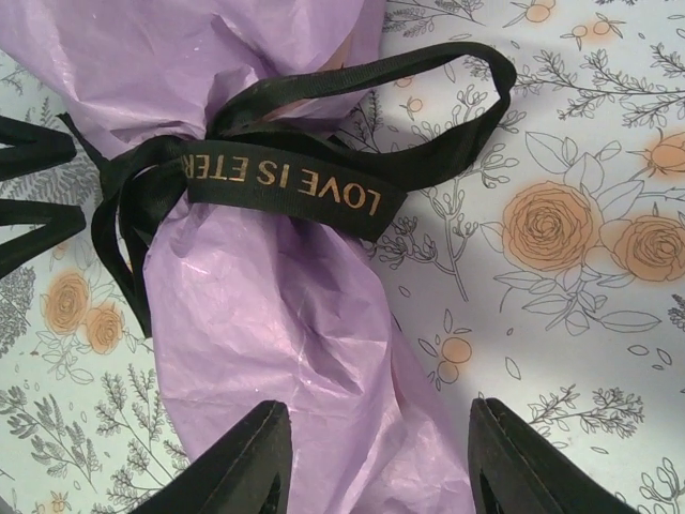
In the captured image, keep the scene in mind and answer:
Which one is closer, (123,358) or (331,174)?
(331,174)

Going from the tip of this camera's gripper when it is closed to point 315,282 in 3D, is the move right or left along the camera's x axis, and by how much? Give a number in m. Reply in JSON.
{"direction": "left", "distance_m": 0.019}

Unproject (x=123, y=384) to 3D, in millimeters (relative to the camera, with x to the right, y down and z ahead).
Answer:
(-125, 73, 271)

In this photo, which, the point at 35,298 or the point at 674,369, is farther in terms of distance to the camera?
the point at 35,298

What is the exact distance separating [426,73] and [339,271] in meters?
0.118

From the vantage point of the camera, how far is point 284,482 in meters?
0.091

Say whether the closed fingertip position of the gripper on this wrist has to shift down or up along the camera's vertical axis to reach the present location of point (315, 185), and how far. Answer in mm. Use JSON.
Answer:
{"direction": "up", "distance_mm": 61}

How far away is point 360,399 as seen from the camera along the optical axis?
6.30 inches

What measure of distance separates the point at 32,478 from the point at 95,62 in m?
0.244

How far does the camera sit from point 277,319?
0.168m

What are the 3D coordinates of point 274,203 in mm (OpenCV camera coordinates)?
(-25, -20, 172)

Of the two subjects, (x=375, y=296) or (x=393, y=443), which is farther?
(x=375, y=296)

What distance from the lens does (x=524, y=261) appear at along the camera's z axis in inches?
7.46

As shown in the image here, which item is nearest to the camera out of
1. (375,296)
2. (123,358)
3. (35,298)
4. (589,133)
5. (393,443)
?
(393,443)

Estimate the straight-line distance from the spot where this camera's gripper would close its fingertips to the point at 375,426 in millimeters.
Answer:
51

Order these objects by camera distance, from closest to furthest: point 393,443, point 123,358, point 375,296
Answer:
1. point 393,443
2. point 375,296
3. point 123,358

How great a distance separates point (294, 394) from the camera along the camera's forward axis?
17.1cm

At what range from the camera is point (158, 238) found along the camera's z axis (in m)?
0.190

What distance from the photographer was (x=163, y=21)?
0.207 meters

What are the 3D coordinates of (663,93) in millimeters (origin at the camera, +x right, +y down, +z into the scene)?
(132, -67, 179)

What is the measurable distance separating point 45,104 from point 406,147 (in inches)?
11.60

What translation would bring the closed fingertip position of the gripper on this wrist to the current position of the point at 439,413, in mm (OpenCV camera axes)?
(27, 23, 72)

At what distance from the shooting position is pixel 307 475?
15.9cm

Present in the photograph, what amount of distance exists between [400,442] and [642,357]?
100 millimetres

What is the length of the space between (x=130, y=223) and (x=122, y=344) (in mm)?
96

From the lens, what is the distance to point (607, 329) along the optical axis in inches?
6.73

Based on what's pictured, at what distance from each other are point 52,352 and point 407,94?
10.51 inches
